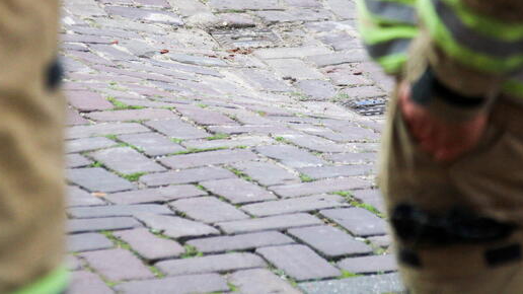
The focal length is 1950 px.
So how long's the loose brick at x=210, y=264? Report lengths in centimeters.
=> 19.0 centimeters.
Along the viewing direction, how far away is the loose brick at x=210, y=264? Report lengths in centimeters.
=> 353.2 centimeters.
